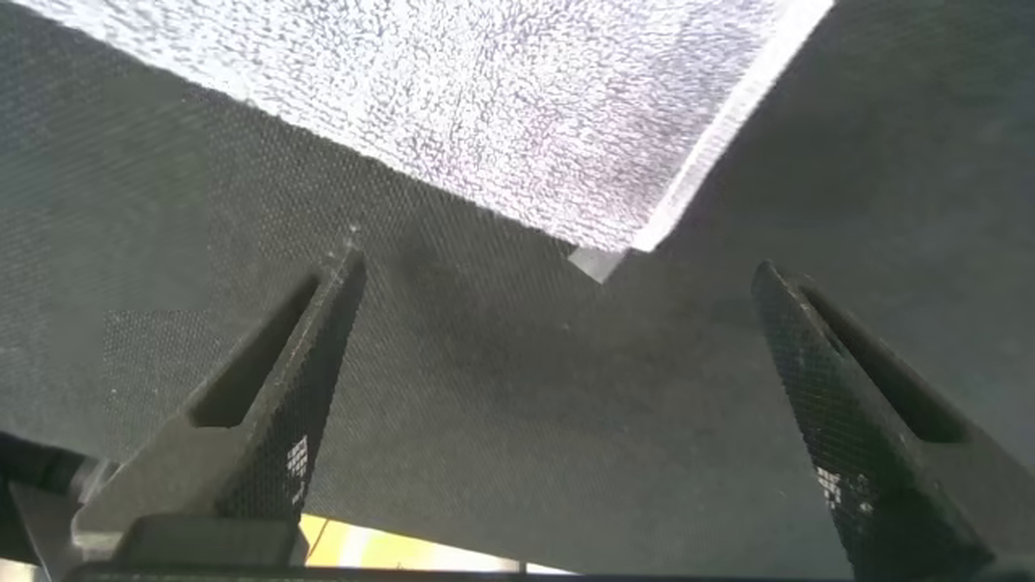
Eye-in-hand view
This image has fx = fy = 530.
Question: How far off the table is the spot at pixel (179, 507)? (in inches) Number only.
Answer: 3.5

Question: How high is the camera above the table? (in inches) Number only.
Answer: 5.0

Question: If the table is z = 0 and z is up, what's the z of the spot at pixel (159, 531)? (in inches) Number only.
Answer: 3.7

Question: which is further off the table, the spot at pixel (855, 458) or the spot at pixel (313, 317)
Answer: spot at pixel (855, 458)

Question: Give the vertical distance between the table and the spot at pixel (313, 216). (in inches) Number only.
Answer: 0.0

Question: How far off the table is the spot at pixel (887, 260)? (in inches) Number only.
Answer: 0.0

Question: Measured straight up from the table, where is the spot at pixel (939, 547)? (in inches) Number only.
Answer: 3.6

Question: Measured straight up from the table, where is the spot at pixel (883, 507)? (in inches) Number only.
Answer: 3.2

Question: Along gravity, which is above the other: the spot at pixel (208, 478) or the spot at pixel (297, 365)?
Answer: spot at pixel (208, 478)

